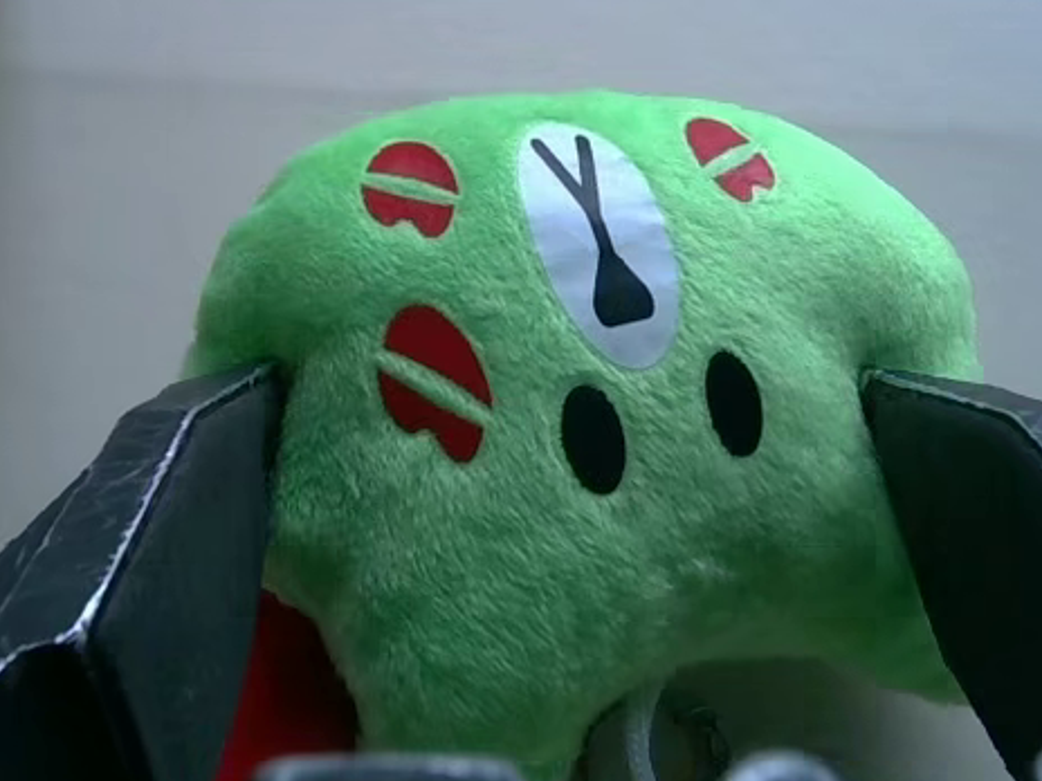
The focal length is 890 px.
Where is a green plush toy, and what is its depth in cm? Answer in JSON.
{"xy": [578, 326], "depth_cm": 9.0}
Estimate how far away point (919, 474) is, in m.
0.090
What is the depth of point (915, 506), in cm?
9.1
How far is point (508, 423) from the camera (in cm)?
8.7
